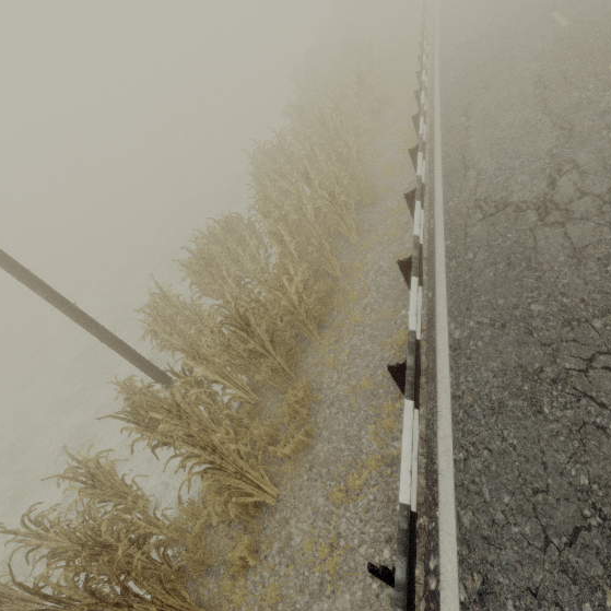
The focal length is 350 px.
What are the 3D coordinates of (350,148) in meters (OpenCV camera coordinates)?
(1.27, -4.52, 9.96)

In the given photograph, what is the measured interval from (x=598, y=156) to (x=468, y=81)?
6.91 meters

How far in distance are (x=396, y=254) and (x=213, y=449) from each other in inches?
204

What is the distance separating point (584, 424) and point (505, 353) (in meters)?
1.11

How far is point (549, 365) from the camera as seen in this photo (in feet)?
13.8

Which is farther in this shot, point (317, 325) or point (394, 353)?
point (317, 325)

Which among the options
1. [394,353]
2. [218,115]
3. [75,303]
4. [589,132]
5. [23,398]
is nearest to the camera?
[394,353]

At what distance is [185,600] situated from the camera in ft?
14.9

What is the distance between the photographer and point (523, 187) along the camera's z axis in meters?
6.49

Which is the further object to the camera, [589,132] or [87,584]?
[589,132]

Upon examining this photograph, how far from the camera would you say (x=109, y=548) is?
4592 mm

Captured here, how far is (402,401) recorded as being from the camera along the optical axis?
4952mm

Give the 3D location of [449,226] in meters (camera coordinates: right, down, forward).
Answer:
(2.78, -1.53, 6.85)

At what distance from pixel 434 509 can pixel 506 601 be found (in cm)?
89

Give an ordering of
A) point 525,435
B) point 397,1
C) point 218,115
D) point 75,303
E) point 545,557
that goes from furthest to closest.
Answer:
1. point 218,115
2. point 397,1
3. point 75,303
4. point 525,435
5. point 545,557

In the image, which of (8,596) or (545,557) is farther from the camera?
(8,596)

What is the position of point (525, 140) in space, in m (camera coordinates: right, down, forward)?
(4.59, -3.47, 7.43)

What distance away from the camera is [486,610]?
3143mm

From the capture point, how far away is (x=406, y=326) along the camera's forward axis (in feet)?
19.1
